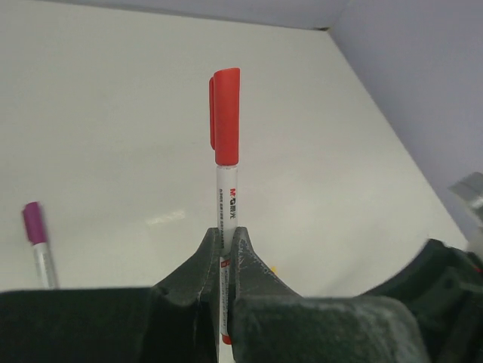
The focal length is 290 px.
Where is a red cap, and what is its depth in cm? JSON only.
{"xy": [225, 81], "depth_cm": 12.8}
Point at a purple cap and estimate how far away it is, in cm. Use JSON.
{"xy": [32, 212], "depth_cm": 27.3}
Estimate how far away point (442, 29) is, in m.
0.578
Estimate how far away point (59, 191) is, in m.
0.299
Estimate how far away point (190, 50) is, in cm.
48.1
